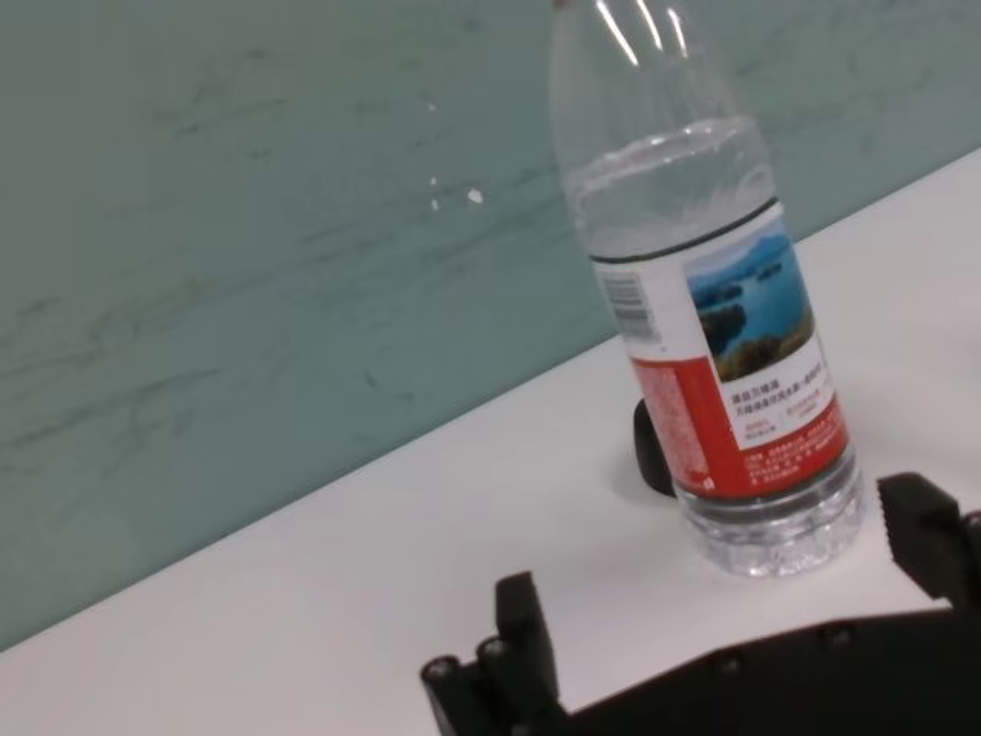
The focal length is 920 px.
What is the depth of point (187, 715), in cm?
38.1
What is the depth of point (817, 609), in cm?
30.0
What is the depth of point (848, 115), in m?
0.659
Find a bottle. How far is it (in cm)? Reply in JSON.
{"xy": [676, 207], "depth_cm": 27.2}
